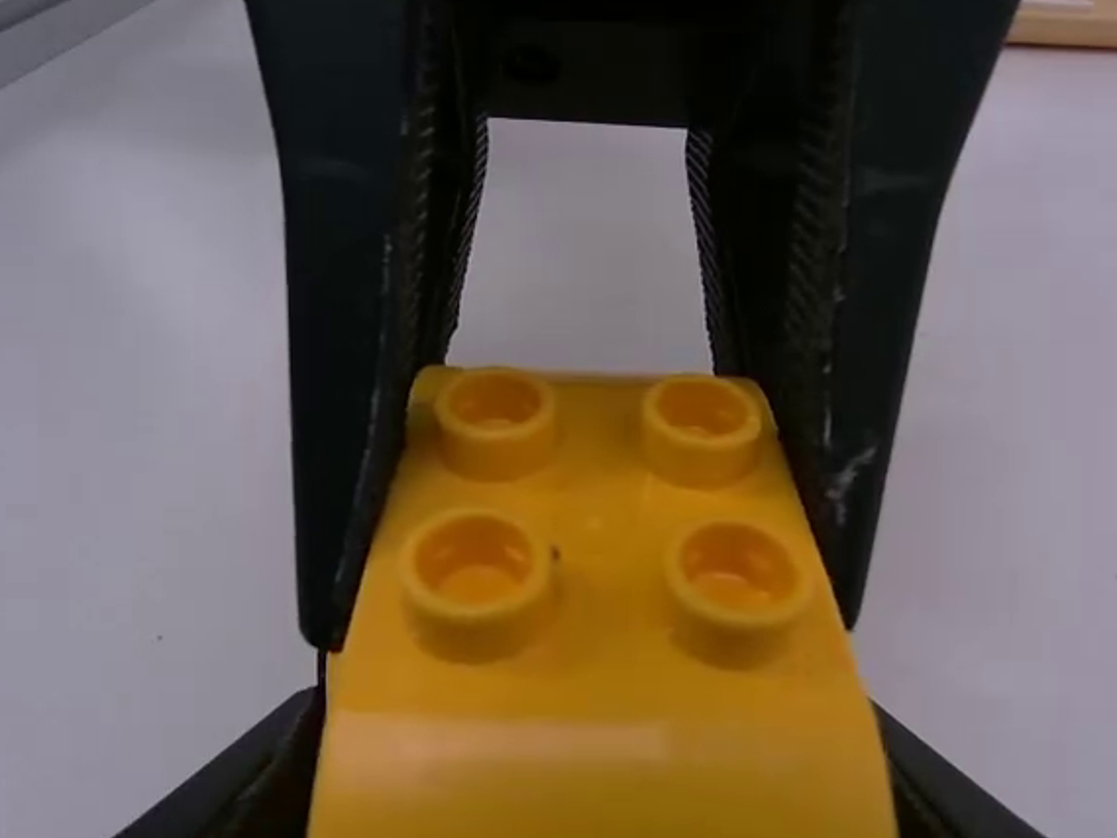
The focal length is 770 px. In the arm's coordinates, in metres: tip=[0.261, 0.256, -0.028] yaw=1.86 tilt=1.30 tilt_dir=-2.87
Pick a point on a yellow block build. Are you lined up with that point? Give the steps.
Yellow block build: at (599, 707)
Spot straight below the gripper: (579, 732)
Gap right in the image: about -0.001 m
Gap up in the image: about -0.023 m, ignoring height (the point only appears above the landing spot because of the viewpoint)
Image right, in the arm's axes = (cos(yaw), sin(yaw)) = (cos(1.86), sin(1.86)) = (-0.285, 0.958)
Image up, in the arm's axes = (-sin(yaw), cos(yaw)) = (-0.958, -0.285)
Move = gap right * image right + gap up * image up = -0.001 * (-0.285, 0.958) + (-0.023) * (-0.958, -0.285) = (0.022, 0.006) m
New position = tip + move = (0.261, 0.256) + (0.022, 0.006) = (0.283, 0.262) m
Distance to move = sqrt(0.022^2 + 0.006^2) = 0.023 m
Lined up (within 0.02 m)? 0.023 >= 0.02, so no
